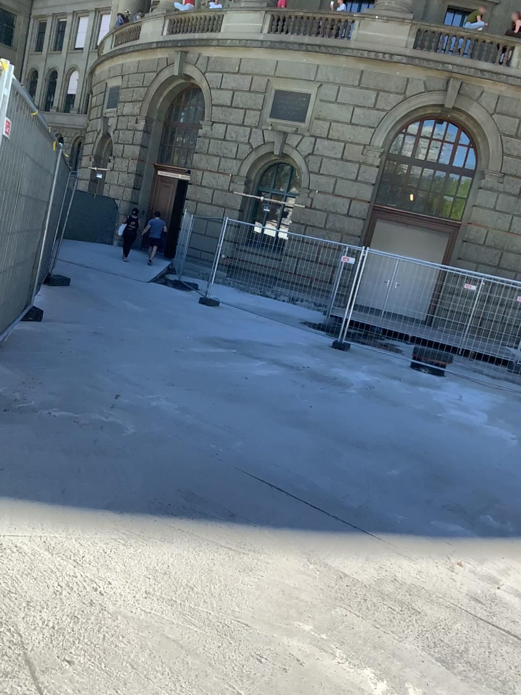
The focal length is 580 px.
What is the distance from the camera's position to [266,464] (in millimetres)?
3906

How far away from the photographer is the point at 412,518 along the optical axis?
3.58 m

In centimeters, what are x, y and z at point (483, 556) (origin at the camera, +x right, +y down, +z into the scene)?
(124, 118, 326)

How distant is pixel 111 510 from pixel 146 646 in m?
0.91

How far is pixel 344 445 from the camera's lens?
4.78m

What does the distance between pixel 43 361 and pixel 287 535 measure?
2.87 metres

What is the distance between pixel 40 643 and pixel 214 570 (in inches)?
32.4

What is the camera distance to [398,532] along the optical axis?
3.34 metres

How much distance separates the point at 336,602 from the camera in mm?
2471

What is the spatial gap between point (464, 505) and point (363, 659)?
214cm

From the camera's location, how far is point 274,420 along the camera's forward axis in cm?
498

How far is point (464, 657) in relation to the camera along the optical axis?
2316 millimetres

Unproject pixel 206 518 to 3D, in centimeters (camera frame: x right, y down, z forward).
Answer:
(-28, 87, 293)

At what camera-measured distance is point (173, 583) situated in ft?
7.60

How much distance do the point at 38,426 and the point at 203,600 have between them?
1.79 m

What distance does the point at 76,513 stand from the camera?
104 inches

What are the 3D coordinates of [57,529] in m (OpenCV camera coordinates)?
(-0.87, 0.78, 2.48)
